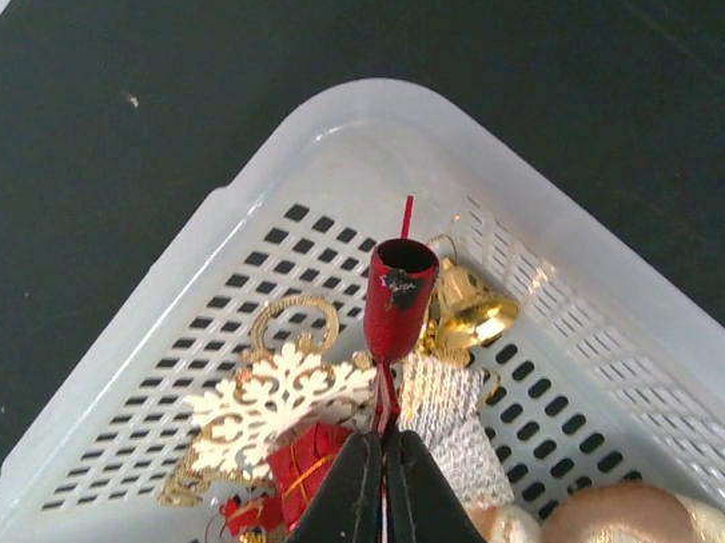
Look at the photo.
Depth estimate for the spot at (333, 411), please. Use inches. No need to be exact. Digits only. 9
Depth estimate for the spot at (35, 342), please. Use inches. No need to be exact. Digits only. 14
Depth estimate for the spot at (171, 86), please. Use inches. No need to be exact. Digits only. 12
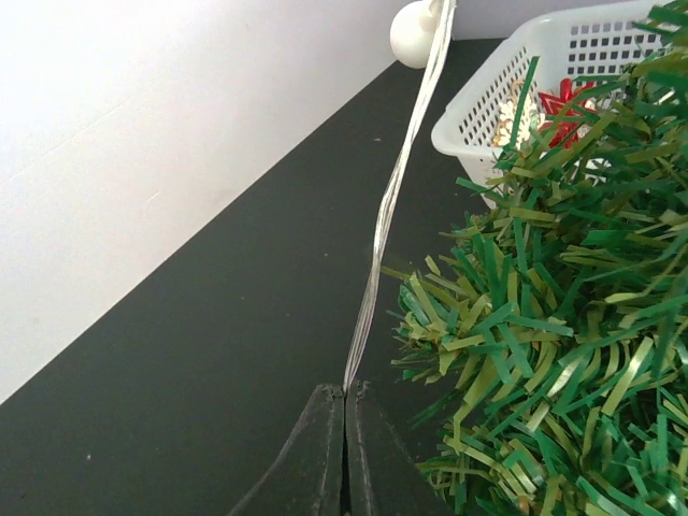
Depth estimate for the spot at (117, 367), please. Use inches. No need to be exact. Digits only. 19
Depth estimate for the spot at (129, 57), please. Use inches. No need to be exact. Digits only. 19
Depth estimate for the spot at (421, 447), please. Use inches. No need to be exact. Digits only. 12
